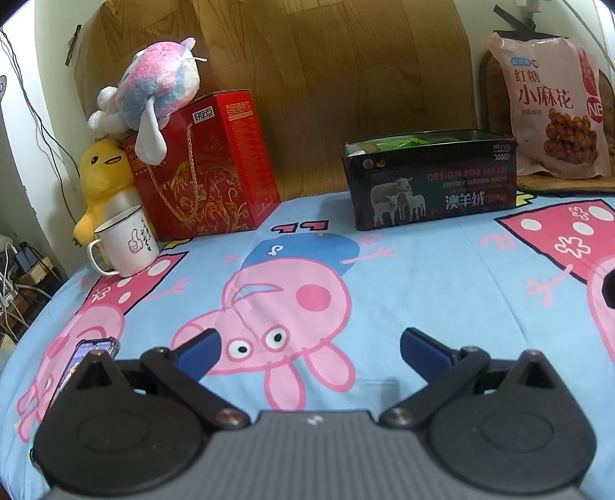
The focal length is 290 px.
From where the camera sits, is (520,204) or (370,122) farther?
(370,122)

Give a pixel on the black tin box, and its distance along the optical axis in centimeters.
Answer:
(434, 181), 27.4 centimeters

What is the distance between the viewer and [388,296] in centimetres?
21.6

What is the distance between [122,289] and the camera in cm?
33.5

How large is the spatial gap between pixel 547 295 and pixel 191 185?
0.437 metres

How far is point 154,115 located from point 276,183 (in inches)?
9.49

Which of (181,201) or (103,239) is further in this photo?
(181,201)

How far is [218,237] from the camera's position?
401 millimetres

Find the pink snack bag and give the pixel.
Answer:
[557,108]

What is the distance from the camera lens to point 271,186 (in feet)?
1.424

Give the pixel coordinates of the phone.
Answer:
[80, 354]

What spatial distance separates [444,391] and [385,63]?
44.1 cm

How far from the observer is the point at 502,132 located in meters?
0.363

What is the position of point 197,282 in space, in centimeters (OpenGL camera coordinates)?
(-13.0, -1.9, -30.2)

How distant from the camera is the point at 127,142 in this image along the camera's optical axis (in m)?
0.360

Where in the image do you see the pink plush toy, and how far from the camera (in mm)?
[154,88], 287 mm

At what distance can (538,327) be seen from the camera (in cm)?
14.7

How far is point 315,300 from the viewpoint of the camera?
0.232m

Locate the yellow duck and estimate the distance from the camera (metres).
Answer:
(101, 181), 0.349 metres

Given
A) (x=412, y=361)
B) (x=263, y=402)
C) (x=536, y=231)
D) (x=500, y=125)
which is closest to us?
(x=412, y=361)

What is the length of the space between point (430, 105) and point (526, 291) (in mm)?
339

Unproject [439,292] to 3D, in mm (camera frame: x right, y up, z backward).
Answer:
(95, -21, -204)

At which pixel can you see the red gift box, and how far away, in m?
(207, 165), 0.354 m
